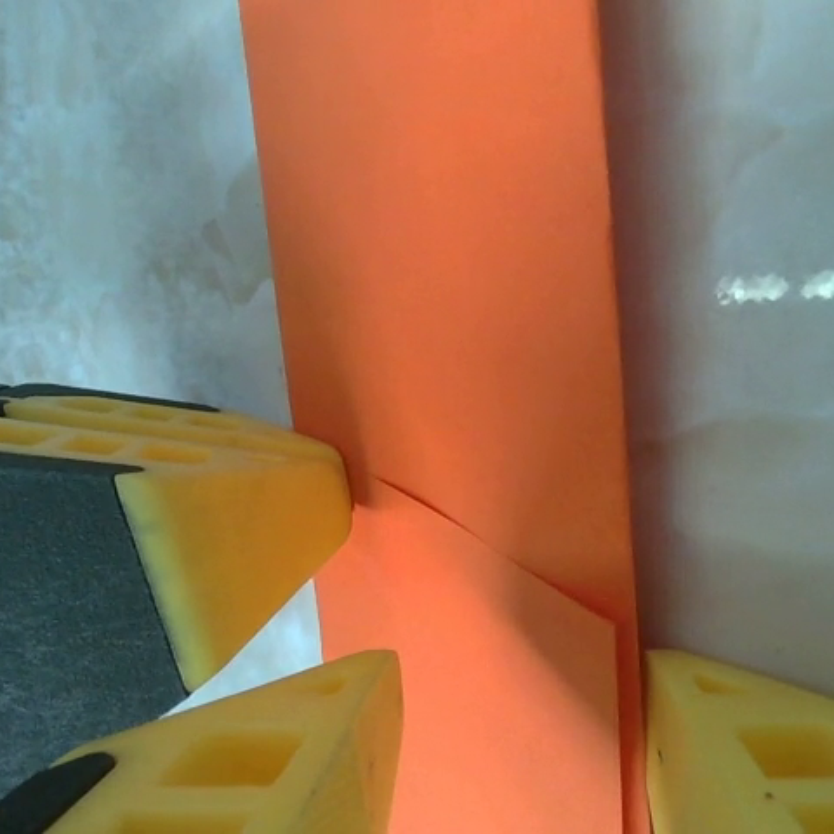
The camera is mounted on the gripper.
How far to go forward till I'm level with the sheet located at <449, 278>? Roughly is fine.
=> Looks like 3cm.
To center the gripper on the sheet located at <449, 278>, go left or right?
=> Left.
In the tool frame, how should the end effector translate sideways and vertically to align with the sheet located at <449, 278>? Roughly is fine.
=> The gripper should go 1cm left and 5cm up.
